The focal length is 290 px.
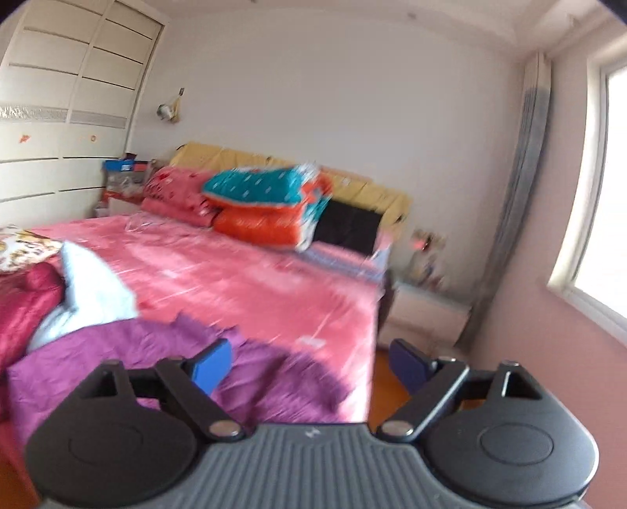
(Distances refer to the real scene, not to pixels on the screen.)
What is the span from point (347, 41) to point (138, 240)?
1.968 metres

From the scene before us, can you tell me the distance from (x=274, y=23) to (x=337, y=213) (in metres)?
1.783

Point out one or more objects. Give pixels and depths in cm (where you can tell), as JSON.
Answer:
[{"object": "dark red jacket", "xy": [20, 309]}, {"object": "white wardrobe", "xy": [59, 117]}, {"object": "pale blue garment", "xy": [94, 289], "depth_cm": 49.7}, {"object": "nightstand", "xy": [427, 317], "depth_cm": 163.2}]

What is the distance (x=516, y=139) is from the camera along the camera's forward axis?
1548 millimetres

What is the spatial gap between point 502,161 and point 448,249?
0.759 m

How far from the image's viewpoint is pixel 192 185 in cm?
167.1

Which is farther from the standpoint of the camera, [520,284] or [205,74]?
[205,74]

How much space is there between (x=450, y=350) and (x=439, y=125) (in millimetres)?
1466

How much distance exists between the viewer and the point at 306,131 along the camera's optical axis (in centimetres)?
194.0

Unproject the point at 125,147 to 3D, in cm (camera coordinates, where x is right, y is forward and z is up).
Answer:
(-192.1, 230.9, 128.9)

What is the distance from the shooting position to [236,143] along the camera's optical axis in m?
2.076

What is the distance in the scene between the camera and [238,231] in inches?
63.22

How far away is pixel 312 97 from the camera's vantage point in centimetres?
186.6

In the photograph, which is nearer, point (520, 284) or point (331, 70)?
point (520, 284)

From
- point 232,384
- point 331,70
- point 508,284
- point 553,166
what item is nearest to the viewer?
point 232,384

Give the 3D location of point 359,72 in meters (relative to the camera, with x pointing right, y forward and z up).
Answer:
(0.317, 1.735, 1.454)

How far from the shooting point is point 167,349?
1.755 feet

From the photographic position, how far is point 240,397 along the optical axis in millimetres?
527
